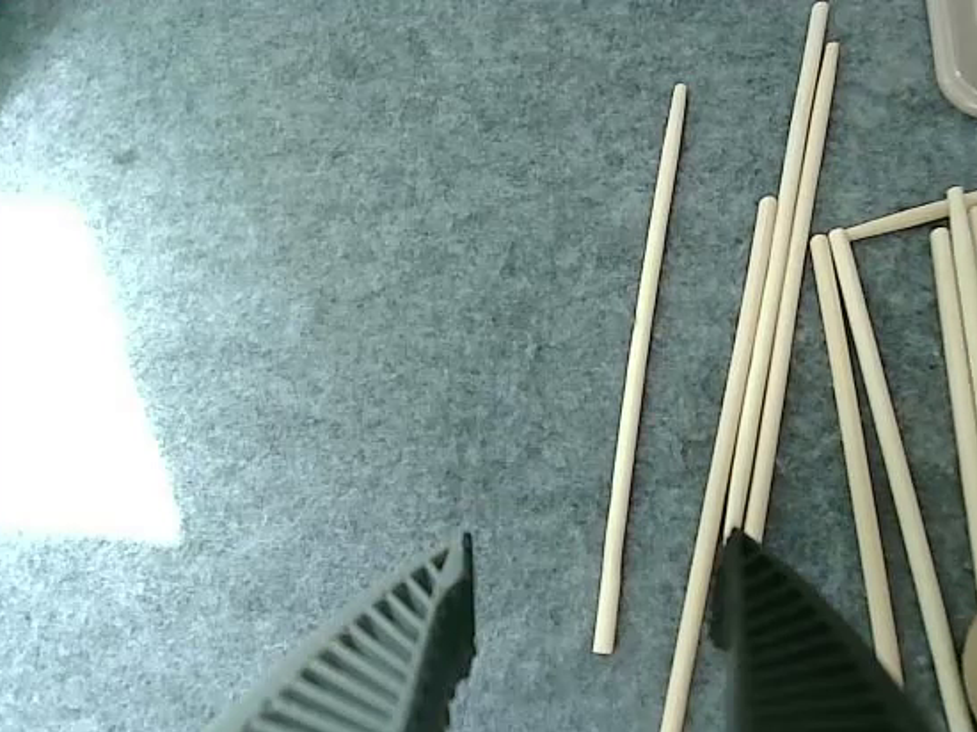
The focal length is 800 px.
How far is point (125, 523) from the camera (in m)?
0.27
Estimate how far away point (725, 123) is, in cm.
27.7
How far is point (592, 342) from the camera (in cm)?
26.3
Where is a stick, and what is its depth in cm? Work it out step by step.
Pixel: (667, 178)
Edges: (601, 653), (675, 86)
Apparent size = sqrt((675 - 601)**2 + (653 - 86)**2) = 572 px
Real size ~ 19.4 cm
Distance from the camera = focal length * real size / apparent size = 800 * 19.4 / 572 = 27.1 cm
